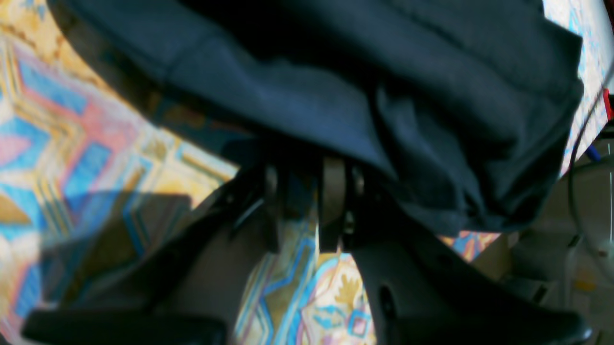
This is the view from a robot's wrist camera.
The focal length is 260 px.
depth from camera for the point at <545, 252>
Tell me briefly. About 1.750 meters from the camera.
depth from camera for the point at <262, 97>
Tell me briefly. Maybe 0.081 meters.
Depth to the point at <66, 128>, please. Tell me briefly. Close to 0.081 meters.
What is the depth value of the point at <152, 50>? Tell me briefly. It's roughly 0.075 meters from the lens.
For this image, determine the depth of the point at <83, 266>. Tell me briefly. It's about 0.084 meters away.
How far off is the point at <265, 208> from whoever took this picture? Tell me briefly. 0.085 meters, roughly.
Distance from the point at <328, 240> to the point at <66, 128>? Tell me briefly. The distance is about 0.094 meters.
